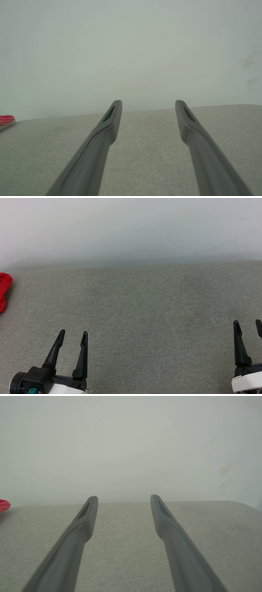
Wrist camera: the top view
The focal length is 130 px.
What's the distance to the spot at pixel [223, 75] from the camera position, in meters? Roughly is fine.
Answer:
Somewhere near 0.54 m.
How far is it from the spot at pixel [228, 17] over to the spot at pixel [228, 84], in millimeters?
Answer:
About 273 mm, straight-line.
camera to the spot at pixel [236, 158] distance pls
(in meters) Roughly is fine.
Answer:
0.23 m or so.
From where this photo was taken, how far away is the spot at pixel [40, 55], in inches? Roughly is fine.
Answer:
26 in from the camera.
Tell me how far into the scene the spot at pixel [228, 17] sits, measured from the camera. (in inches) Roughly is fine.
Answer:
Depth: 18 in.
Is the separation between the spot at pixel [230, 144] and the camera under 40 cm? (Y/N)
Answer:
Y
